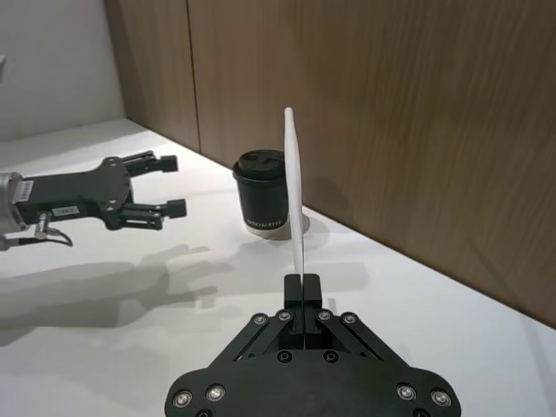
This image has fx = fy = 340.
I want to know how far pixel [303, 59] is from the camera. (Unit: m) 0.459 m.
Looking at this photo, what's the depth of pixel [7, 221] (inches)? 11.8 in.
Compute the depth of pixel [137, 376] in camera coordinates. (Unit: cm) 31.0 cm.
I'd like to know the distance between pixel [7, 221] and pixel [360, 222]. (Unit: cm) 41.1 cm.
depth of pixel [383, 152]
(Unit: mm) 428 mm.
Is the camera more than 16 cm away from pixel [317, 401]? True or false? False.
